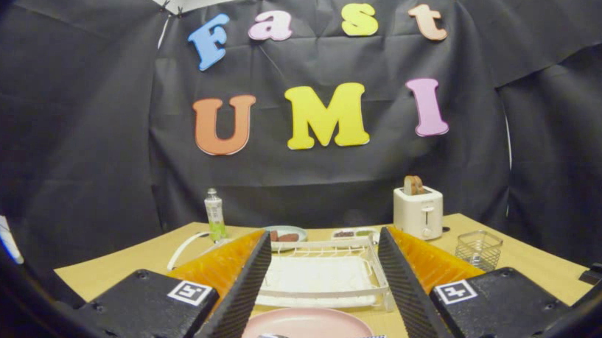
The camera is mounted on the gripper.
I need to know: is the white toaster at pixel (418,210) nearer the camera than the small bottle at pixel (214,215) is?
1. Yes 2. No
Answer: 1
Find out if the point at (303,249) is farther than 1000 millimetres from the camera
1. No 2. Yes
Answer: 1
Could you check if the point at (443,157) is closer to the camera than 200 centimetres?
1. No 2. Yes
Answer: 2
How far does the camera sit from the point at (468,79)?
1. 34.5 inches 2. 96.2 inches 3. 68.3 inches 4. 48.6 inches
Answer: 1
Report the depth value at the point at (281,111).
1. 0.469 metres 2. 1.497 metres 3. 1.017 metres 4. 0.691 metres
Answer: 3
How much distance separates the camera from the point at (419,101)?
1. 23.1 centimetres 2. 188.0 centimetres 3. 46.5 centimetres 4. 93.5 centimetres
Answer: 4
